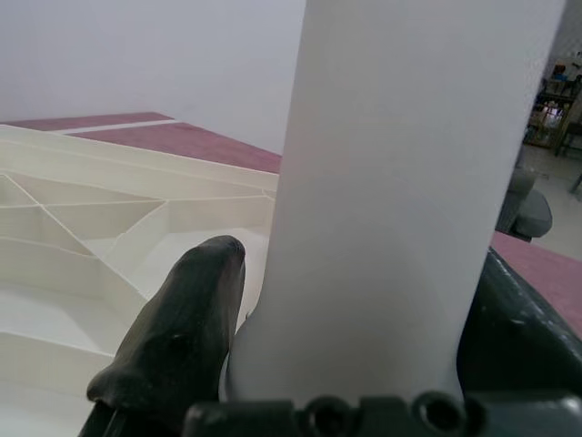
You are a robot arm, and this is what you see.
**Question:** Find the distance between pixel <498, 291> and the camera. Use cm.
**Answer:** 6.2 cm

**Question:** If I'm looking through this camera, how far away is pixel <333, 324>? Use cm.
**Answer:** 6.1 cm

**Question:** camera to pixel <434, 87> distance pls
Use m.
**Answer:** 0.056 m

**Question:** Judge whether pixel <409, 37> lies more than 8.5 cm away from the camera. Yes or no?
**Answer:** no

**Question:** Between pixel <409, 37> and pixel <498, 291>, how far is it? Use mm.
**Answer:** 43 mm

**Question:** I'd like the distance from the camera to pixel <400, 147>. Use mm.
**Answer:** 57 mm

